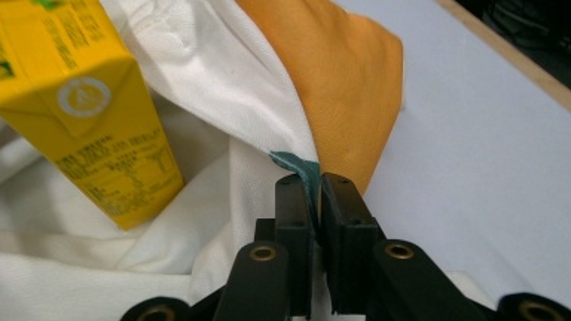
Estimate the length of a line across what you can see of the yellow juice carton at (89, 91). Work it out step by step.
Real size ≈ 3.9 cm
Opposite edges: (21, 133), (136, 64)
Apparent size = √((136 − 21)² + (133 − 64)²) = 134 px
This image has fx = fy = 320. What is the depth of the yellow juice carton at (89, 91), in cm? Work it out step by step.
Depth = focal length × real size / apparent size = 320 × 3.9 / 134 = 9.3 cm
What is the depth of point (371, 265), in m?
0.070
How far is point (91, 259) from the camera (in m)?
0.157
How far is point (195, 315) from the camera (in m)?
0.058
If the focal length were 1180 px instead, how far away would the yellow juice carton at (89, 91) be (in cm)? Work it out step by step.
Depth = focal length × real size / apparent size = 1180 × 3.9 / 134 = 34.3 cm
